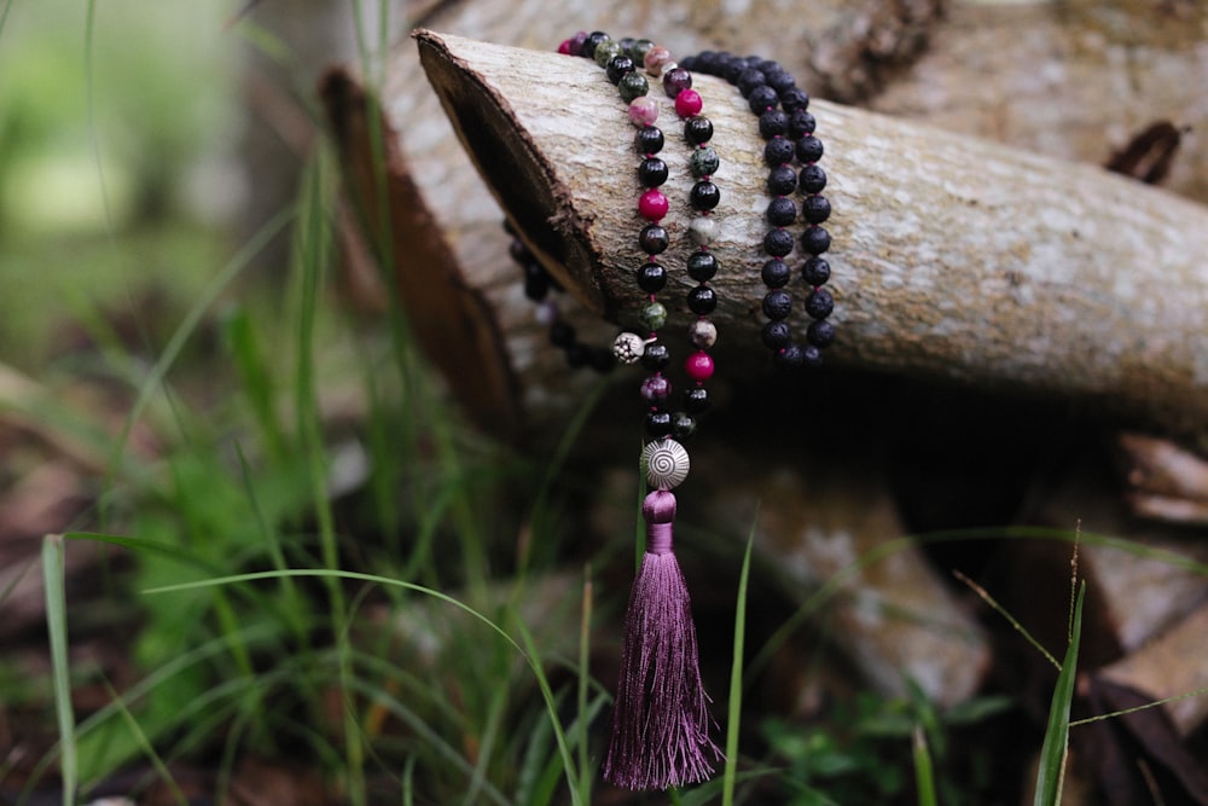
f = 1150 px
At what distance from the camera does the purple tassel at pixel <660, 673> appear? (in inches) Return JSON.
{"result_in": 12.4}
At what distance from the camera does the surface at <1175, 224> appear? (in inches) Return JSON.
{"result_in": 15.8}
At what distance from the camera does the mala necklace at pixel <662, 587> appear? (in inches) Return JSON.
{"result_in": 12.4}
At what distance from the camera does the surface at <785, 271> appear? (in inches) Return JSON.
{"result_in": 12.7}
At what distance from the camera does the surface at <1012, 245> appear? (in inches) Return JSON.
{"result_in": 14.4}
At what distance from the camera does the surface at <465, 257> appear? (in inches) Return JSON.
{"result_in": 16.2}
